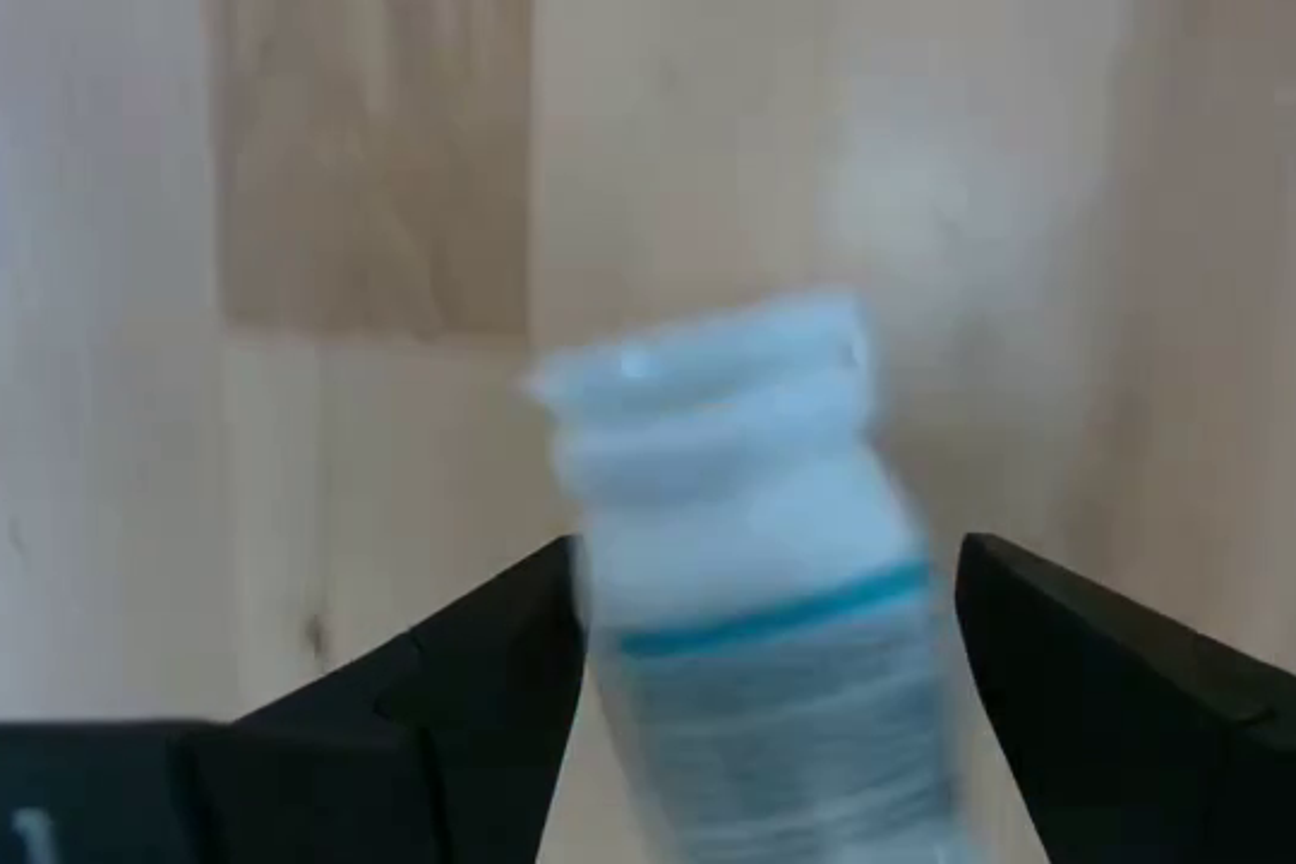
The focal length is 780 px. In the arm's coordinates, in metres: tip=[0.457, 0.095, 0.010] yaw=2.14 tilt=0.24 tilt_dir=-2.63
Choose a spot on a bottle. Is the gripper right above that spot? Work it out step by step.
Bottle: pixel (759, 589)
Where the gripper would land: (787, 568)
Error right in the image ~ -0.005 m
Error up in the image ~ 0.001 m
Image right, in the arm's axes = (cos(yaw), sin(yaw)) = (cos(2.14), sin(2.14)) = (-0.539, 0.842)
Image up, in the arm's axes = (-sin(yaw), cos(yaw)) = (-0.842, -0.539)
Move = error right * image right + error up * image up = -0.005 * (-0.539, 0.842) + 0.001 * (-0.842, -0.539) = (0.002, -0.005) m
Goal = tip + move = (0.457, 0.095) + (0.002, -0.005) = (0.459, 0.090) m
Distance to move = sqrt(0.002**2 + (-0.005)**2) = 0.005 m
Lined up (within 0.02 m)? 0.005 < 0.02, so yes
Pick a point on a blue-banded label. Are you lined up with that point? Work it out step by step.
Blue-banded label: pixel (786, 711)
Where the gripper would land: (787, 568)
Error right in the image ~ -0.001 m
Error up in the image ~ -0.017 m
Image right, in the arm's axes = (cos(yaw), sin(yaw)) = (cos(2.14), sin(2.14)) = (-0.539, 0.842)
Image up, in the arm's axes = (-sin(yaw), cos(yaw)) = (-0.842, -0.539)
Move = error right * image right + error up * image up = -0.001 * (-0.539, 0.842) + (-0.017) * (-0.842, -0.539) = (0.015, 0.008) m
Goal = tip + move = (0.457, 0.095) + (0.015, 0.008) = (0.472, 0.103) m
Distance to move = sqrt(0.015**2 + 0.008**2) = 0.017 m
Lined up (within 0.02 m)? 0.017 < 0.02, so yes
